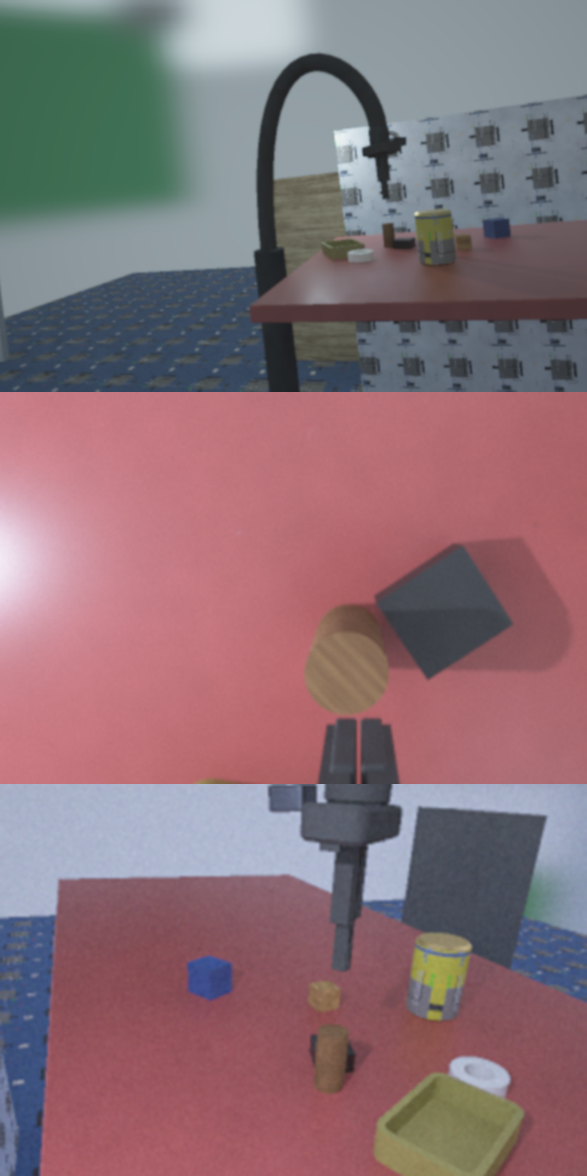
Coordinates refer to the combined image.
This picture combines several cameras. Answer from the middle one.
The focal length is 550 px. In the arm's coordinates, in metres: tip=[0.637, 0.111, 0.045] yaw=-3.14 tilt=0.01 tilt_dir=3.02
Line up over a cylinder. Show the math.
Cylinder: at (346, 661)
Going straight down, the gripper lands at: (357, 674)
Offset right in the image: about -0.004 m
Offset up in the image: about 0.004 m
Image right, in the arm's axes = (cos(yaw), sin(yaw)) = (cos(-3.14), sin(-3.14)) = (-1.000, -0.002)
Image up, in the arm's axes = (-sin(yaw), cos(yaw)) = (0.002, -1.000)
Move = offset right * image right + offset up * image up = -0.004 * (-1.000, -0.002) + 0.004 * (0.002, -1.000) = (0.004, -0.004) m
Goal = tip + move = (0.637, 0.111) + (0.004, -0.004) = (0.641, 0.107) m
Distance to move = sqrt(0.004^2 + (-0.004)^2) = 0.006 m
Already lined up (within 0.02 m)? 0.006 < 0.02, so yes
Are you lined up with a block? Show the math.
Block: at (443, 610)
Going straight down, the gripper lands at: (357, 674)
Offset right in the image: about 0.039 m
Offset up in the image: about 0.016 m
Image right, in the arm's axes = (cos(yaw), sin(yaw)) = (cos(-3.14), sin(-3.14)) = (-1.000, -0.002)
Image up, in the arm's axes = (-sin(yaw), cos(yaw)) = (0.002, -1.000)
Move = offset right * image right + offset up * image up = 0.039 * (-1.000, -0.002) + 0.016 * (0.002, -1.000) = (-0.039, -0.016) m
Goal = tip + move = (0.637, 0.111) + (-0.039, -0.016) = (0.598, 0.095) m
Distance to move = sqrt((-0.039)^2 + (-0.016)^2) = 0.042 m
Lined up (within 0.02 m)? 0.042 >= 0.02, so no
